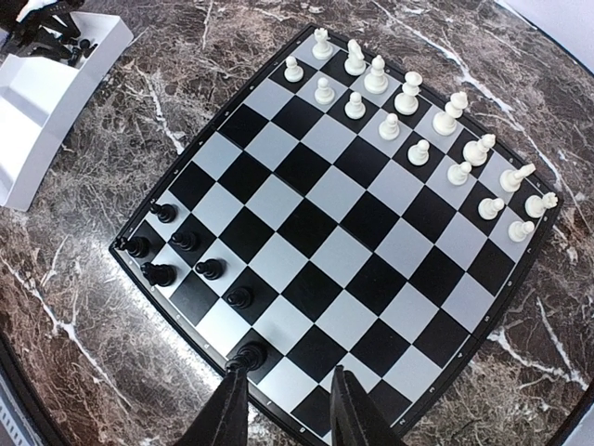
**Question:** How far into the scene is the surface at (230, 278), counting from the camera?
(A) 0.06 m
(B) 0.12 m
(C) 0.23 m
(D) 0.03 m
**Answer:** C

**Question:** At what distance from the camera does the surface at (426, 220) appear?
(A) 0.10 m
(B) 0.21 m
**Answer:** B

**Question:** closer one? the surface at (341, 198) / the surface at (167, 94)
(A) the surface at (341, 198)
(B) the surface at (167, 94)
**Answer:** A

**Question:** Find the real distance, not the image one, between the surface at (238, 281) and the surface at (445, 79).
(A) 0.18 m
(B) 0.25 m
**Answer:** B

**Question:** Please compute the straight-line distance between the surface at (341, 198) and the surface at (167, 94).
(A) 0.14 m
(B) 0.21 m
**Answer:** B

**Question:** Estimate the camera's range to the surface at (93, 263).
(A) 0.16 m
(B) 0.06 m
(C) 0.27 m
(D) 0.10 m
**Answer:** C

